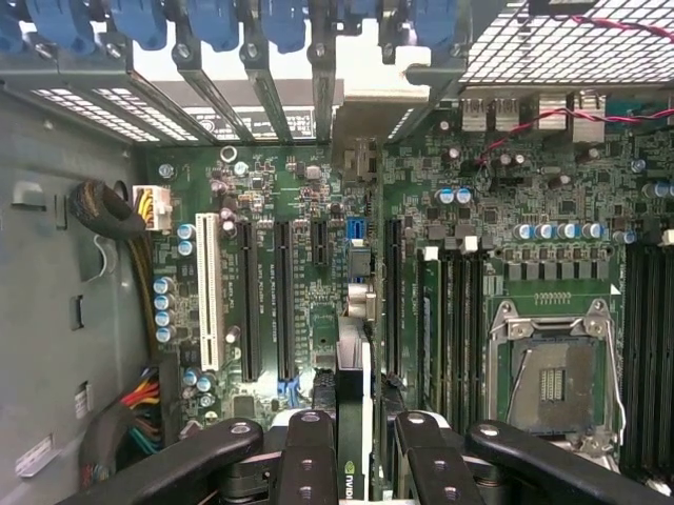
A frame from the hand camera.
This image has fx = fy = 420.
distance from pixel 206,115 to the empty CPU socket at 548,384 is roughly 0.236 m
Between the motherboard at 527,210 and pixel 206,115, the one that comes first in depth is pixel 206,115.
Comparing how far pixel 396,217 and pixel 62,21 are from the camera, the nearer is pixel 62,21.
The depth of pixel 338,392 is 0.130 m.
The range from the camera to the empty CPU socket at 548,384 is 0.243 m.
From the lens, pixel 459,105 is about 0.220 m away.
